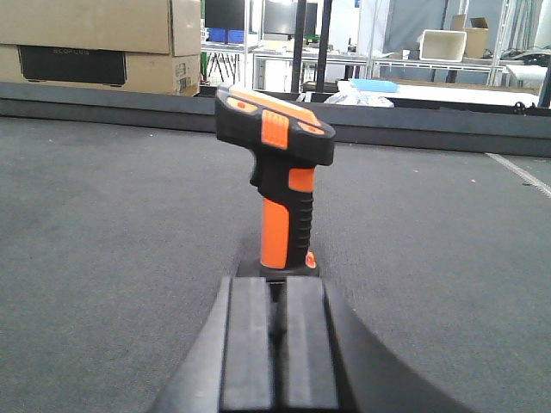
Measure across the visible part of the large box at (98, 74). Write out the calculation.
Real size ≈ 8.4 cm
Edge pixels: (98, 88), (100, 51)
Apparent size = √((100 - 98)² + (88 - 51)²) = 37 px
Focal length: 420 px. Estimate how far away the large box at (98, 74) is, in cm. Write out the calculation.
Depth = focal length × real size / apparent size = 420 × 8.4 / 37 = 95.4 cm
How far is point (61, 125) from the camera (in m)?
0.97
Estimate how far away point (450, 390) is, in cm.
30.3
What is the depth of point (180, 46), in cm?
101.5
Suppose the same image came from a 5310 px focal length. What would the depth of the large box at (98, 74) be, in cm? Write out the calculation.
Depth = focal length × real size / apparent size = 5310 × 8.4 / 37 = 1205.5 cm
